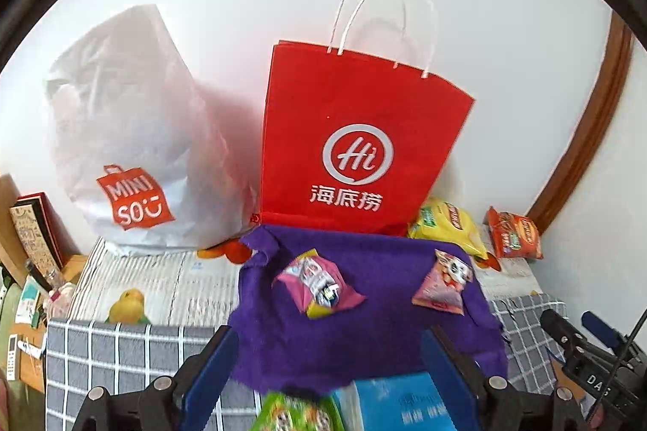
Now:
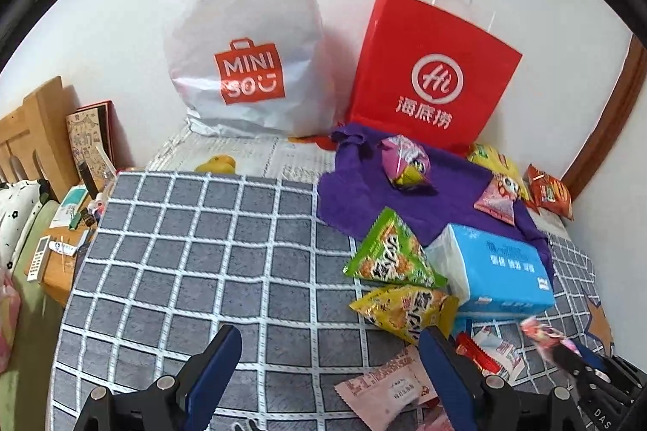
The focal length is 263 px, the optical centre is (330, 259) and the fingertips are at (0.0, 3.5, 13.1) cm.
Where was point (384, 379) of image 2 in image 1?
out of view
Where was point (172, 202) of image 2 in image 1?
[95, 359]
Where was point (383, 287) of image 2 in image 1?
out of view
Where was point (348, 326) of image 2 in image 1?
out of view
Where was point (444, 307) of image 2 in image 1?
out of view
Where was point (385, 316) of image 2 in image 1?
out of view
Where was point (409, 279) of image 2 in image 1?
out of view
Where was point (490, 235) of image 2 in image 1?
[410, 379]
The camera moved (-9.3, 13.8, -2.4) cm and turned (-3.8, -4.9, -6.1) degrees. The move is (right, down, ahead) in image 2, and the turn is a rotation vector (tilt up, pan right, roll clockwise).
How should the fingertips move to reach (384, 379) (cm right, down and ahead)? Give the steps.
Match in image 1: out of view, so can't triangulate
Estimated depth ≈ 18.8 cm
Right of the camera ≈ 4.2 cm
Down from the camera ≈ 9.4 cm
Offset = (right, down, depth) − fingertips = (4.2, 9.4, 18.8) − (0.0, 3.5, 13.1) = (4.2, 5.9, 5.7) cm
Between the fingers? no
